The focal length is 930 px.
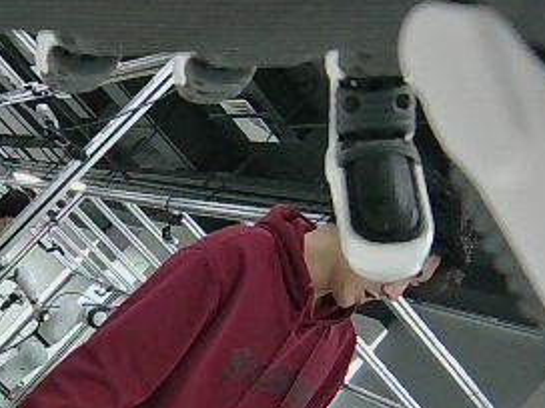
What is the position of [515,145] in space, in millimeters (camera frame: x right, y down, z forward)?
(24, -6, 97)

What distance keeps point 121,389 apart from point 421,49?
4.450ft

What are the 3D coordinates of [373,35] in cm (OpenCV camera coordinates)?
(1.1, -1.9, 11.1)

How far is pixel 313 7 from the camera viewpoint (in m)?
0.116

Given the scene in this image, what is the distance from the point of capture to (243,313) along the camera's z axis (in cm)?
150.0

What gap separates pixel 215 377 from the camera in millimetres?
1482

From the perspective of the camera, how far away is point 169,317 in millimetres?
1457

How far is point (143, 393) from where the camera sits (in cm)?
142.9

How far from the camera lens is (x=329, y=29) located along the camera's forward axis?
113mm

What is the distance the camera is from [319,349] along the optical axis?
1.564 meters

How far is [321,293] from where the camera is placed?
154.3 cm

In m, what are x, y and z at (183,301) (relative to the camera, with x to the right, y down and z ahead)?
(-0.141, 0.155, 1.471)

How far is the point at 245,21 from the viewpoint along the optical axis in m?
0.124
